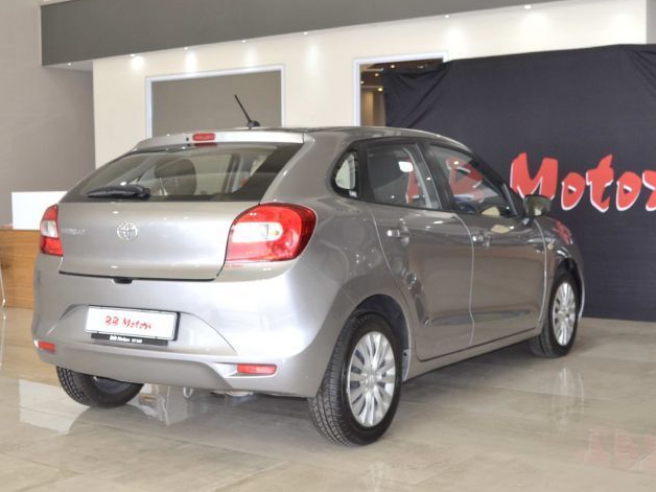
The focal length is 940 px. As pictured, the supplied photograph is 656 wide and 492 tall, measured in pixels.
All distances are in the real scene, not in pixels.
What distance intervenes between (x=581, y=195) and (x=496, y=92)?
129 cm

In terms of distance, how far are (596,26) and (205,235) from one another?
6.10 m

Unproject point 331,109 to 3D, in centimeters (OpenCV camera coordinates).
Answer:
(4, -152, 1051)

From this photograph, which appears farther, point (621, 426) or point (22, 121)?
point (22, 121)

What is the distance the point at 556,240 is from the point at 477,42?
398cm

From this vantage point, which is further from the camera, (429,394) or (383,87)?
(383,87)

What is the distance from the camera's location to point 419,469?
3709 mm

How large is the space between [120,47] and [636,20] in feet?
21.4

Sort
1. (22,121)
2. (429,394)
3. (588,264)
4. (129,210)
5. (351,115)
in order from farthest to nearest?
(22,121) → (351,115) → (588,264) → (429,394) → (129,210)

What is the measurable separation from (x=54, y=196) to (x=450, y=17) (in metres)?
4.42

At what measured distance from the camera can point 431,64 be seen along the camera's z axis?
9.86m

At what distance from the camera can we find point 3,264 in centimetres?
972

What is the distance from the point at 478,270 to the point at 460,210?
321 mm

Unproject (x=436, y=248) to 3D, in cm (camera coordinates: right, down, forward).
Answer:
(51, 1, 448)

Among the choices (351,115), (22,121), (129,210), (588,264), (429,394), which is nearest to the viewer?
(129,210)

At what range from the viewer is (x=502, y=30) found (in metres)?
9.22

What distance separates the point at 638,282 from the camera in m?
8.14

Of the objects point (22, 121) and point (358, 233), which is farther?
point (22, 121)

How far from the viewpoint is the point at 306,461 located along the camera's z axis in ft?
12.6

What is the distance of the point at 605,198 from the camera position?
8308 millimetres

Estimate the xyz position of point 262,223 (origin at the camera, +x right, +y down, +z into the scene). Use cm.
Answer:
(-25, -9, 364)

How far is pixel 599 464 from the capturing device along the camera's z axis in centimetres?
377

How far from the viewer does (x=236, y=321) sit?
11.9 ft
